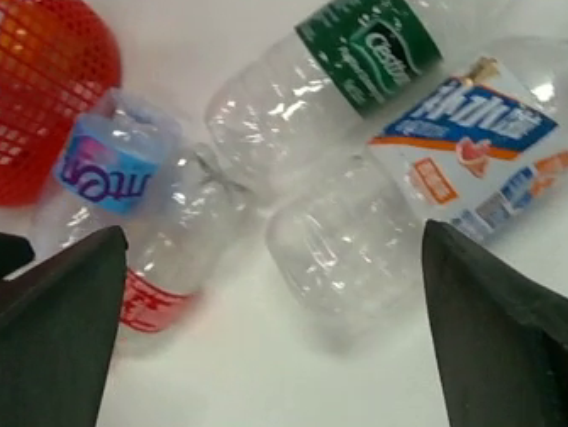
- Please tell me the depth of the spot at pixel [302, 94] as seen from the camera. Roughly is fine. Reply in plain English.
- Looks like 35cm.
- nearer the camera? the spot at pixel [329, 295] or the spot at pixel [245, 305]
Reply in plain English.
- Looks like the spot at pixel [329, 295].
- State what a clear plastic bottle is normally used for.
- It is normally used for holding drinks such as water.
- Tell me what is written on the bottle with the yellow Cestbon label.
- The Cestbon label is green rather than yellow, and the white lettering on it reads "C'estbon".
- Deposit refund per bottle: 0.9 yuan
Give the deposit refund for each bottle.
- 0.9 yuan
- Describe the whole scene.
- Several clear plastic bottles with colorful labels lie on a white surface. Part of a red mesh-like basket shows in the upper left corner, and the dark fingers of a gripper reach in from the lower left and right.
- What's the camera's distance to the spot at pixel [178, 21]? Roughly is fine. Reply in plain English.
- It's about 49cm away.
- Which one is more distant from the lens: the spot at pixel [336, 395] or the blue-and-orange-label bottle at [472, 143]? Reply in plain English.
- The spot at pixel [336, 395] sits farther back.
